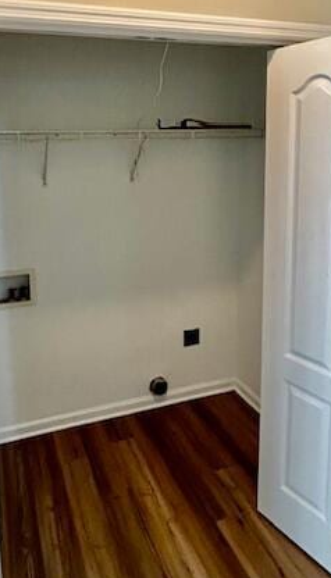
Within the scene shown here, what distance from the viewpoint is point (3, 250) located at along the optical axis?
2.53m

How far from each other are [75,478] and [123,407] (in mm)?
619

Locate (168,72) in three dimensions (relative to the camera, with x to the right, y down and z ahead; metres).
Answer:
(0.02, -1.23, 2.64)

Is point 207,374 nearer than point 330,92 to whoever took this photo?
No

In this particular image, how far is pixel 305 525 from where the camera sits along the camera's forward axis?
2092mm

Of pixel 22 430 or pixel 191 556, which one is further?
pixel 22 430

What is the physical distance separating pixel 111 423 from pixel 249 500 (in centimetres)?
96

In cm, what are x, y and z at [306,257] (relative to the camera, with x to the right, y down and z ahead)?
(53, -12, 185)

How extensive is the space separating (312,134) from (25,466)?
2.17 m

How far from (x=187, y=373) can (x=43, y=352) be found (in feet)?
3.20

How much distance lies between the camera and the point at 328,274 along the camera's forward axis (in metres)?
1.77

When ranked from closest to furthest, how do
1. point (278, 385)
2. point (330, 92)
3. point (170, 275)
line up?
1. point (330, 92)
2. point (278, 385)
3. point (170, 275)

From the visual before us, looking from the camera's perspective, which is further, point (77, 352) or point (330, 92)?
point (77, 352)

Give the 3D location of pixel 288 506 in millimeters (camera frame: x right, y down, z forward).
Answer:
(513, 907, 2164)

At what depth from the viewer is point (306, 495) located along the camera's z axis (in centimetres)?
206

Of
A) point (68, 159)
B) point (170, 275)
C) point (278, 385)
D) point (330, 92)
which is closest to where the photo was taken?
point (330, 92)

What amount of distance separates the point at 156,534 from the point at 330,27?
2.23 m

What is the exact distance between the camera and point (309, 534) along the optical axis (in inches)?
81.9

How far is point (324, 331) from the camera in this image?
1833 mm

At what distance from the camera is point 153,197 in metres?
2.80

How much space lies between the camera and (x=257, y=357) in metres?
3.08

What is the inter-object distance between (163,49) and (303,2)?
103 cm

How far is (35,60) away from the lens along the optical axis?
232 cm
